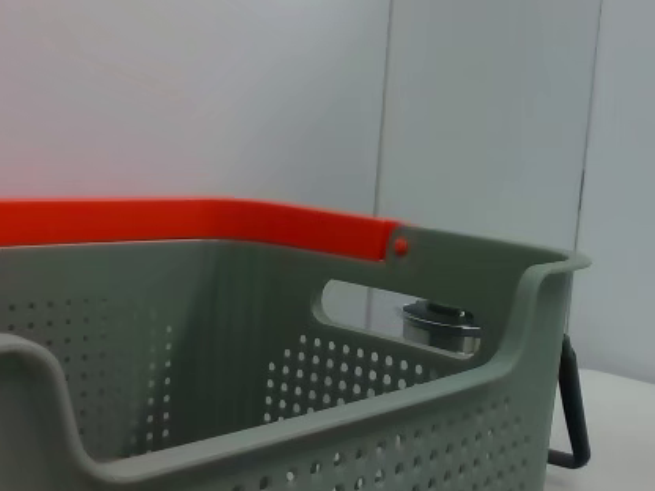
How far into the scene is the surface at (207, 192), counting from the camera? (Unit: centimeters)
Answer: It's roughly 59cm from the lens.
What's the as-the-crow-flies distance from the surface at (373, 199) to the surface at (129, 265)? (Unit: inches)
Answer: Somewhere around 9in.
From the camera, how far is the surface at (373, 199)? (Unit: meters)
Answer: The camera is 0.71m from the surface at (373, 199).
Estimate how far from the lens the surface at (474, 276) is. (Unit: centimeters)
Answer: Estimated at 47cm.
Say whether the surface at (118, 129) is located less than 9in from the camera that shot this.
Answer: No.
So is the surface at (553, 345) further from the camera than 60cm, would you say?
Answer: No.
